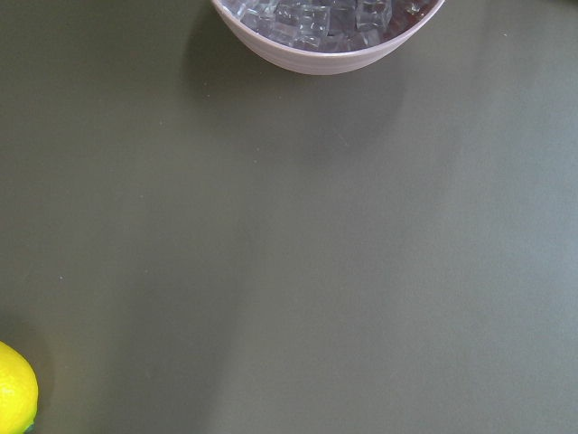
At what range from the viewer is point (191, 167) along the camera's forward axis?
0.369 metres

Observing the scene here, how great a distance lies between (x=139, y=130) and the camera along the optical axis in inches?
14.62

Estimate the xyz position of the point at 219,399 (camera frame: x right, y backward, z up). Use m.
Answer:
(-0.058, -0.345, -0.151)

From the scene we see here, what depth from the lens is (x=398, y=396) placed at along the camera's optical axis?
35.0 centimetres

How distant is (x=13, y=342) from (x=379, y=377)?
0.307 meters

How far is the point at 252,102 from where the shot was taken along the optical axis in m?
0.379

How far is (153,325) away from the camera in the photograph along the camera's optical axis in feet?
1.150

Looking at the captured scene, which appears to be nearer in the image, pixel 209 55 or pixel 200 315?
pixel 200 315

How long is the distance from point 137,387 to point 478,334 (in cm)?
29.0

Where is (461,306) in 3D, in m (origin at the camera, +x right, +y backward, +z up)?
(0.148, -0.361, -0.079)

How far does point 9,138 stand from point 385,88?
1.112 feet

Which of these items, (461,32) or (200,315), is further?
(461,32)

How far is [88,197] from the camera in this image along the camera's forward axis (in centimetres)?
36.2

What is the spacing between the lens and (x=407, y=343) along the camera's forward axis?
1.167ft

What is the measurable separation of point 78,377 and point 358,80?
0.354 metres

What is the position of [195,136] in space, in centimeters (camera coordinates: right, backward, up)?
(-8.4, -37.3, 7.1)

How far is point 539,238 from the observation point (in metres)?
0.372

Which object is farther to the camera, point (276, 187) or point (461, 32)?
point (461, 32)

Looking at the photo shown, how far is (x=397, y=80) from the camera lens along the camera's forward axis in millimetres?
386

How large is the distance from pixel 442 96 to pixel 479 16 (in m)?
0.089

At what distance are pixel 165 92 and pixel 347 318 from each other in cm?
25.7
